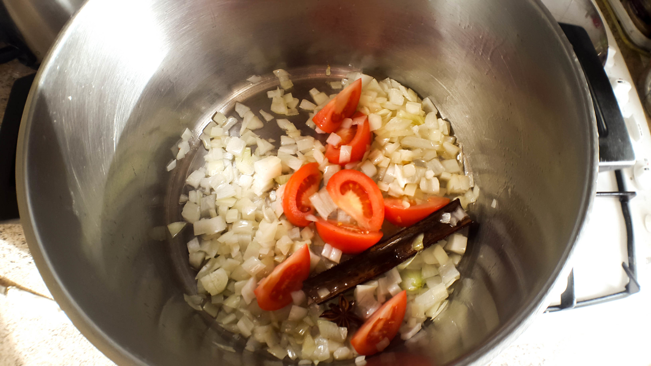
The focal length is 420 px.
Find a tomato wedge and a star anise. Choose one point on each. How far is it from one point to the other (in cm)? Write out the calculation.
Tomato wedge: pixel (411, 211), depth ≈ 29.0 cm
Star anise: pixel (342, 313), depth ≈ 26.8 cm
Offset in the image plane ≈ 8.0 cm
Depth offset = 29.0 - 26.8 = 2.2 cm
Total distance = √(offset in the image plane² + depth offset²) = √(8.0² + 2.2²) = 8.3 cm
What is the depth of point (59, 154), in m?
0.241
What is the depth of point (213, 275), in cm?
28.2
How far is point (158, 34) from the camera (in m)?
0.287
